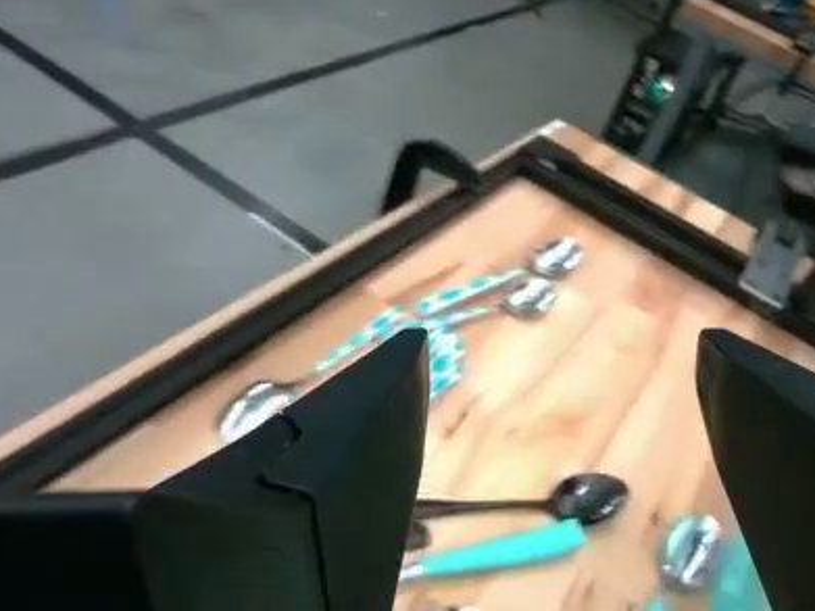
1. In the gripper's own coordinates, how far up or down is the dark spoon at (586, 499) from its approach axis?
26.4cm down
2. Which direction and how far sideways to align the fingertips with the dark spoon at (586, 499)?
4.6cm right
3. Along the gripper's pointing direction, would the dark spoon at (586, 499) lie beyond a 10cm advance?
yes
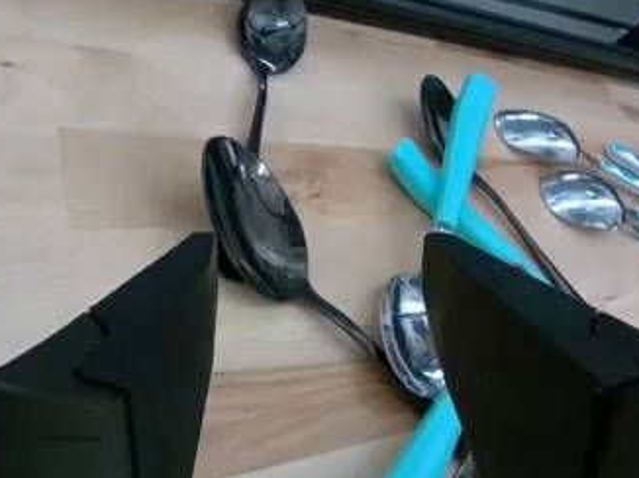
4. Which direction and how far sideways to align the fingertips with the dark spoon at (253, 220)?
1.4cm left
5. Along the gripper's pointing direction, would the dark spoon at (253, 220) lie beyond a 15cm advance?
no
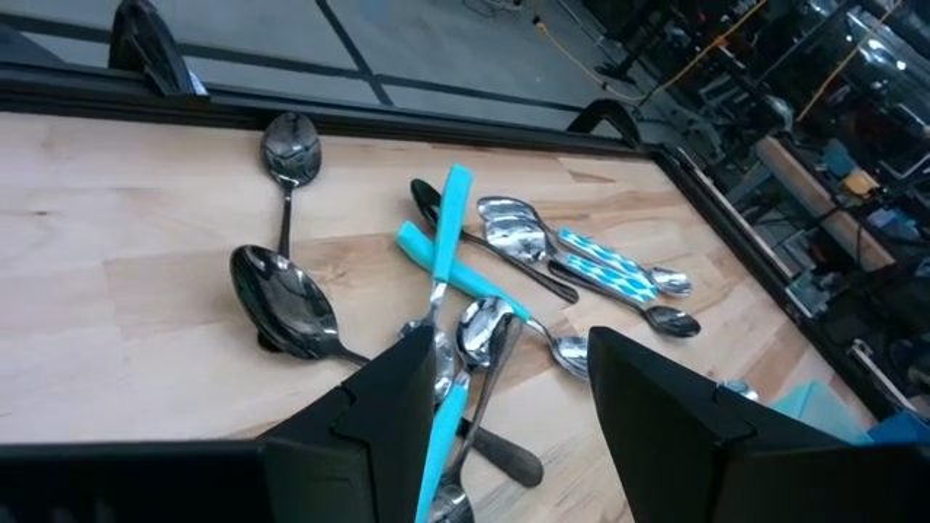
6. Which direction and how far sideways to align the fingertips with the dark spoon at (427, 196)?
4.1cm left
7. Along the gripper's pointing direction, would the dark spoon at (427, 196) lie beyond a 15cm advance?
yes
